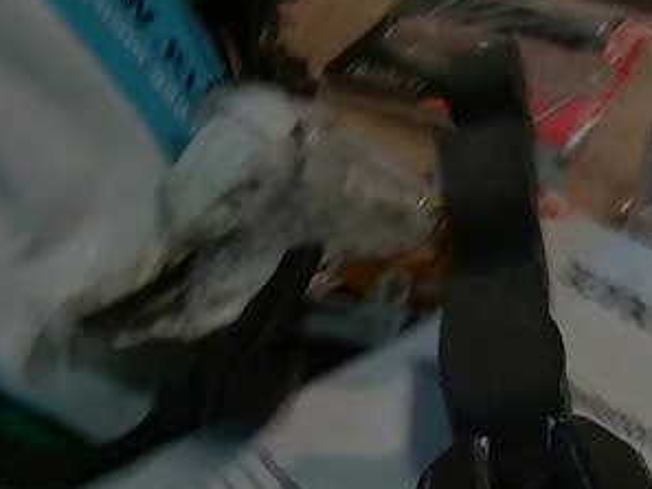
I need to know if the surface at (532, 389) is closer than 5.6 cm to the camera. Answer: nope
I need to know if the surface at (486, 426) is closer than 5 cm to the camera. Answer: nope
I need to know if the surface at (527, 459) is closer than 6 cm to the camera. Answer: nope
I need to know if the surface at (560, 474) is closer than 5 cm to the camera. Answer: nope
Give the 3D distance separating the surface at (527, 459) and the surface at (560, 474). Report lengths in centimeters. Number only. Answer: 1.2
